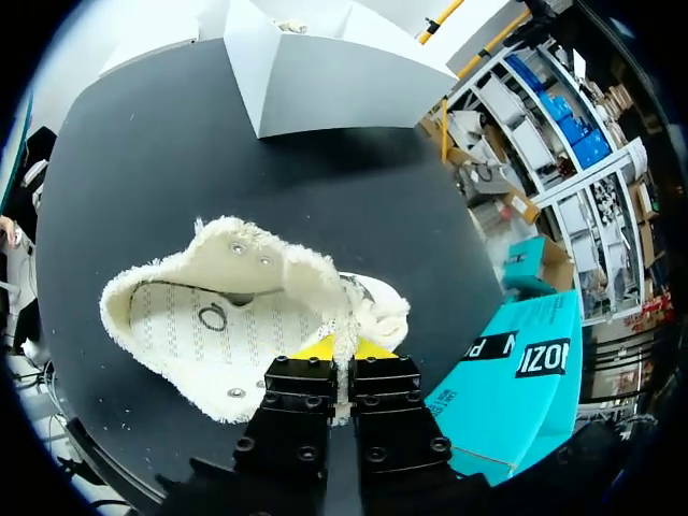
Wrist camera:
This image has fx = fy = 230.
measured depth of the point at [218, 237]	10.0 centimetres
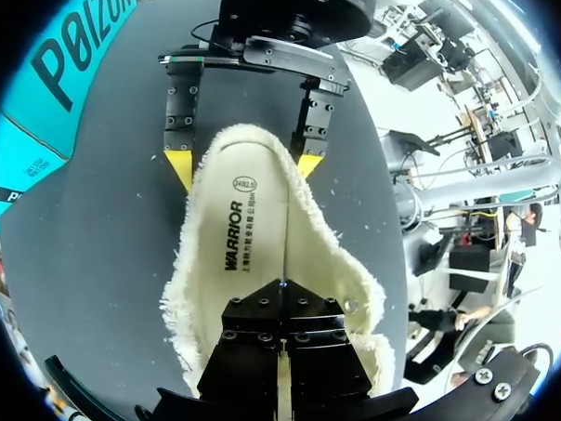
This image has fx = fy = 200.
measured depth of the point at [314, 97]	12.5 centimetres
